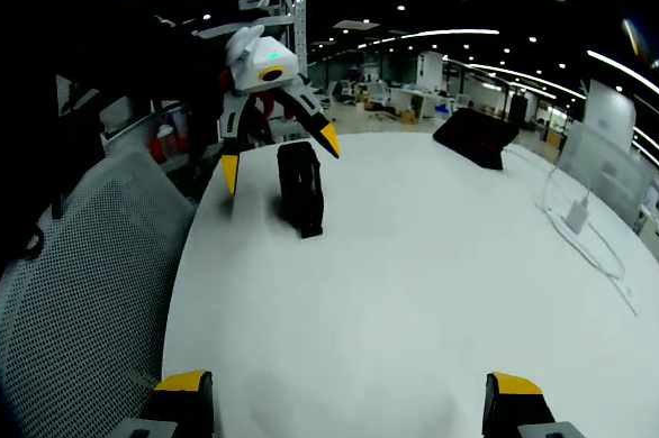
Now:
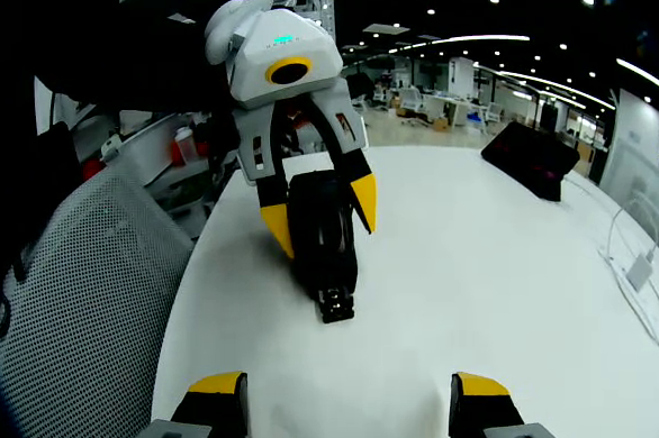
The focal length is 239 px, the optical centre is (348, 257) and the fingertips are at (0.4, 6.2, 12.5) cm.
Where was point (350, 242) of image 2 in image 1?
[318, 184]
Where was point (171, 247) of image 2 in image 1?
[178, 210]
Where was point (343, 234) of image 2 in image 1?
[314, 178]
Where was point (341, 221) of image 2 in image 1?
[312, 170]
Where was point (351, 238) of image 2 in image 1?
[319, 183]
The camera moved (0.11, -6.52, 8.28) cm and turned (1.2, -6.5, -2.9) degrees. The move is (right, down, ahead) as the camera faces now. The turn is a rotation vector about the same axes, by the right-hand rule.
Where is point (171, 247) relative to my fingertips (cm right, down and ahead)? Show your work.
Match in image 1: (178, 210)
Lens distortion: large, but it has little effect on this depth
With the camera's turn undone = (178, 210) rotated by (-1.2, 6.5, 2.9) degrees = (219, 211)
Parallax in x = 219 - 171 = 48 px
Pixels from centre = 219 - 348 = -129 px
Depth = (focal length * move right - pixels from centre * move ahead) / parallax = (239 * 0.11 - (-129) * 8.28) / 48 = (26.29 - (-1068.12)) / 48 = 1094.41 / 48 = 22.8 cm
Right of the camera: about -21.2 cm
Down from the camera: about -1.2 cm
Offset = (right, down, depth) - fingertips = (-21.2, -1.2, 22.8) - (0.4, 6.2, 12.5) = (-21.6, -7.4, 10.3) cm
Between the fingers? no
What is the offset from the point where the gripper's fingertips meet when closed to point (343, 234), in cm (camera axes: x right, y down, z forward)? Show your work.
Match in image 1: (314, 178)
Lens distortion: too large to triangulate
Depth by eye: about 16.6 cm
Right of the camera = (x - centre x) * depth / focal length = (343 - 348) * 16.6 / 239 = -0.3 cm
Down from the camera = (y - centre y) * depth / focal length = (234 - 257) * 16.6 / 239 = -1.6 cm
Offset = (right, down, depth) - fingertips = (-0.3, -1.6, 16.6) - (0.4, 6.2, 12.5) = (-0.7, -7.8, 4.1) cm
Between the fingers? no
